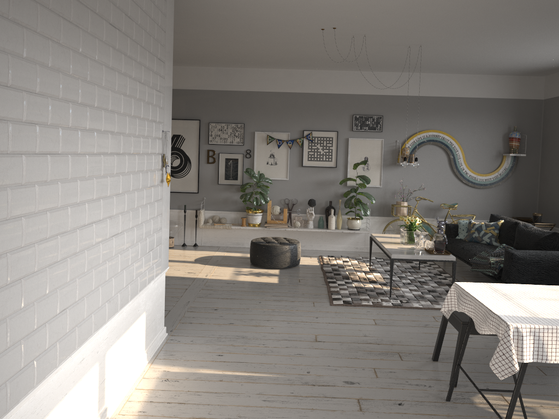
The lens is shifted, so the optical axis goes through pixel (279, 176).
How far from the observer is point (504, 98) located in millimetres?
7948

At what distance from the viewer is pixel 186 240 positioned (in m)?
8.17

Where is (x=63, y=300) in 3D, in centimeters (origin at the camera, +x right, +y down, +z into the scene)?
(-98, 56, 220)

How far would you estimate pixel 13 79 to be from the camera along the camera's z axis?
69.0 inches

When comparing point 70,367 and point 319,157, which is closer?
point 70,367

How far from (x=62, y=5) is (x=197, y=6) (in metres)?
2.77

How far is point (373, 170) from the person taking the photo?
26.3 ft

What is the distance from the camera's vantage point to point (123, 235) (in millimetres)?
2966

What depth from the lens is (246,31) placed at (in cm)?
560

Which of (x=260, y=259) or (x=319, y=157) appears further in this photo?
(x=319, y=157)

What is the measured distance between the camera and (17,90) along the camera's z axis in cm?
179

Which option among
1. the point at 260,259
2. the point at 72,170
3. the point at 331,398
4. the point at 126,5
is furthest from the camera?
the point at 260,259

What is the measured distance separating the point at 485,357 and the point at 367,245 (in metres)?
4.21

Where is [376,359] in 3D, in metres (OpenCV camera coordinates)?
(0.76, 1.44, 3.79)

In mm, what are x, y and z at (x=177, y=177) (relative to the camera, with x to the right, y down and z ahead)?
(-1720, 9, 8117)

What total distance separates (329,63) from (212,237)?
3440mm

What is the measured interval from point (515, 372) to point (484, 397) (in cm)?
50

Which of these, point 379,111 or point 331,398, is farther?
point 379,111

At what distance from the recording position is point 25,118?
72.6 inches

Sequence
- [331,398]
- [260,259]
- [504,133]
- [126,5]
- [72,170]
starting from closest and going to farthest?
1. [72,170]
2. [126,5]
3. [331,398]
4. [260,259]
5. [504,133]

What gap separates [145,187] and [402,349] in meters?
2.47

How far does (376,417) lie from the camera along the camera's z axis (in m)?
2.95

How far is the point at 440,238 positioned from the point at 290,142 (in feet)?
10.8
